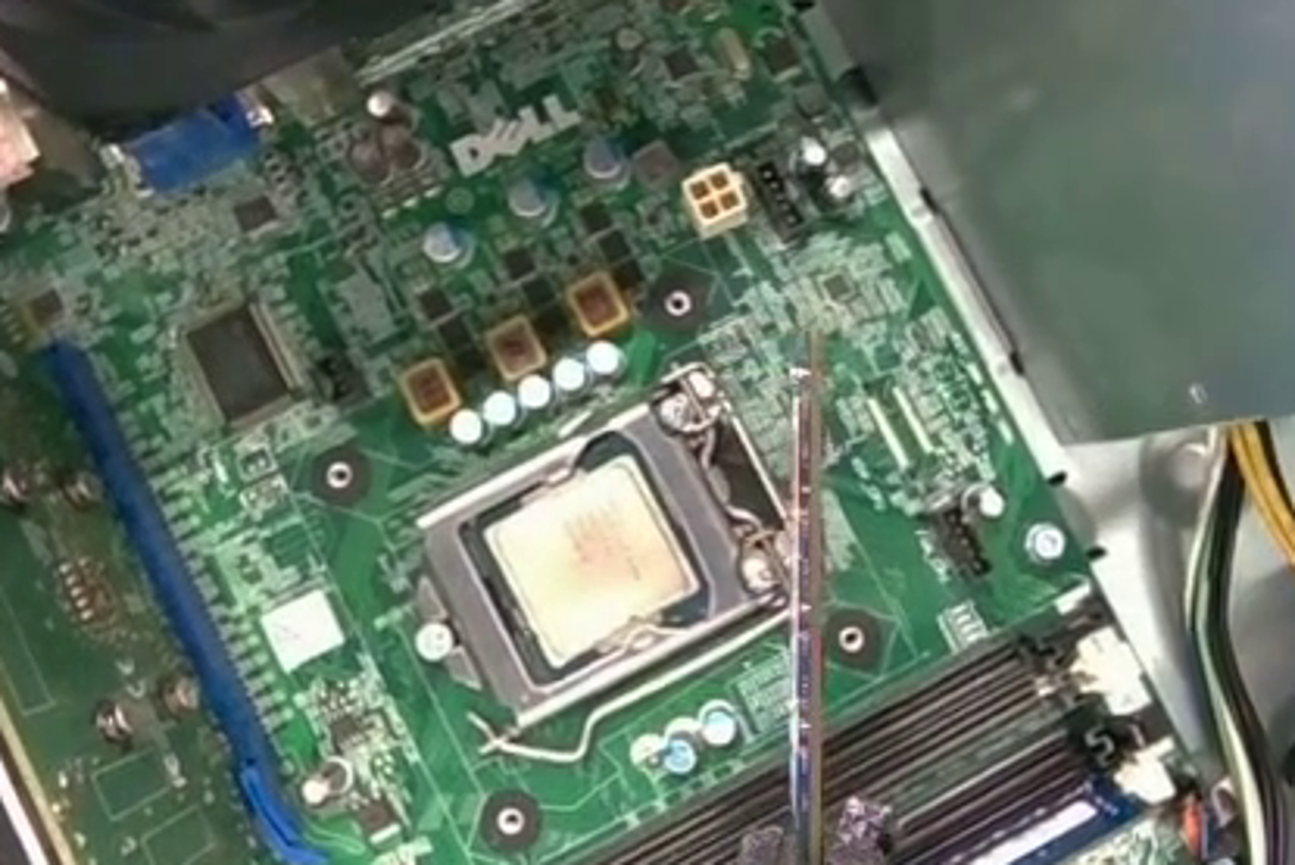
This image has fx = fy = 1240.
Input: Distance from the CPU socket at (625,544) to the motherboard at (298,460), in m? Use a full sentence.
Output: In the real scene, the motherboard at (298,460) and the CPU socket at (625,544) are separated by 0.067m, point to point.
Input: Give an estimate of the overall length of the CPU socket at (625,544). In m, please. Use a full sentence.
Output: At its longest, the CPU socket at (625,544) measures roughly 0.068m.
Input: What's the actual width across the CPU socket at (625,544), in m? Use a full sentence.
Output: For the CPU socket at (625,544), the width is 0.046m.
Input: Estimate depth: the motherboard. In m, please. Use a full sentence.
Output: The motherboard appears at a camera distance of 0.244m.
